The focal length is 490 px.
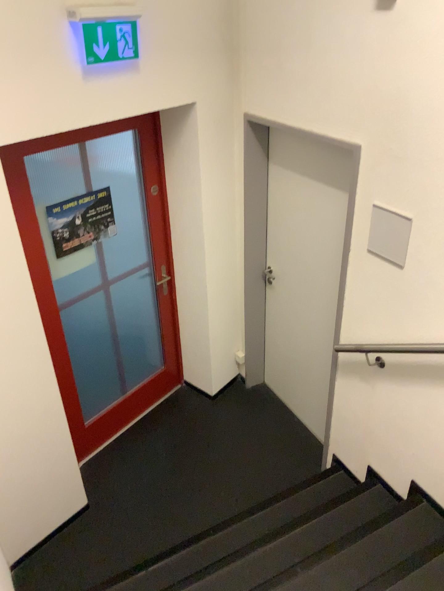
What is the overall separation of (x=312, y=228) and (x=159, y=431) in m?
1.76

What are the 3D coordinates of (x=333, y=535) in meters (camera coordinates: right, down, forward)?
(0.52, 1.14, 2.28)

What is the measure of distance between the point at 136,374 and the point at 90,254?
3.37 feet

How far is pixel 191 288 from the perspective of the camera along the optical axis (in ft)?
10.9

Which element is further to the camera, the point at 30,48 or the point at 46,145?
the point at 46,145

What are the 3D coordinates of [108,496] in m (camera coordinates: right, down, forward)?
(-0.68, 1.26, 2.97)

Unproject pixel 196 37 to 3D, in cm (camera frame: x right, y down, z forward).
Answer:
(-13, -130, 253)

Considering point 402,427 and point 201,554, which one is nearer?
point 402,427

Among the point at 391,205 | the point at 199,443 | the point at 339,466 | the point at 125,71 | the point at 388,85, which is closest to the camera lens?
the point at 388,85

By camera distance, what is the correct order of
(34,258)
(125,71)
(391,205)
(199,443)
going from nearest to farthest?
(391,205) → (125,71) → (34,258) → (199,443)

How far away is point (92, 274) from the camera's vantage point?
9.65 ft

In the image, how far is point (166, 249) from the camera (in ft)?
10.6

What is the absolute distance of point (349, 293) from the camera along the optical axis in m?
2.38

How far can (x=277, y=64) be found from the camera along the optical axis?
7.98 ft

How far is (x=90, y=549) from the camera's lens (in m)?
2.67

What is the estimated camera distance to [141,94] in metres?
2.32

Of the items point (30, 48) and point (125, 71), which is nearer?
point (30, 48)

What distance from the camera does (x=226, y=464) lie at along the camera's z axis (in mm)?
3146

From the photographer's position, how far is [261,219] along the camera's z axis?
314 cm

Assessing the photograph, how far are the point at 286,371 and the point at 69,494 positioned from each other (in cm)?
160

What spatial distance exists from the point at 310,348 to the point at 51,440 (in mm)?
1612

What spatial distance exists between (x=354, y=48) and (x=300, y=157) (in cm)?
77

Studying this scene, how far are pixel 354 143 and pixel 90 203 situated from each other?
4.76ft
